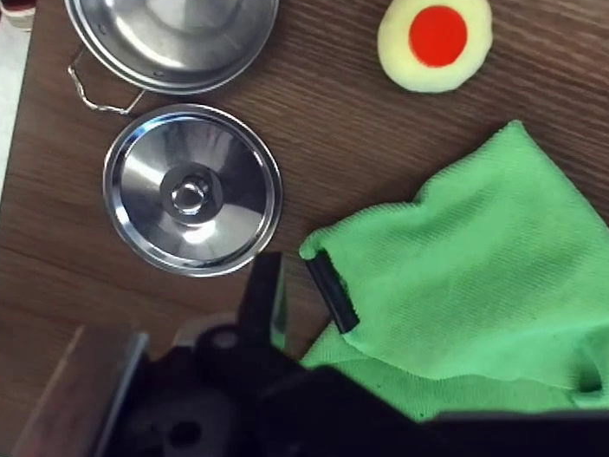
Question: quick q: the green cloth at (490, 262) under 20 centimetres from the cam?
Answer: no

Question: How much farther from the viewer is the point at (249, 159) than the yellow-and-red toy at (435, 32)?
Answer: approx. 6.7 centimetres

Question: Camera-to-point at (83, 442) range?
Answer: approx. 9.2 centimetres

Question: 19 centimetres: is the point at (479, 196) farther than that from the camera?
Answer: yes

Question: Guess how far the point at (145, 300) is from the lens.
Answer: approx. 38.6 centimetres

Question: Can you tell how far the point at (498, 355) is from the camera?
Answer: approx. 34.0 centimetres

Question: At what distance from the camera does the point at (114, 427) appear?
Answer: approx. 9.6 centimetres

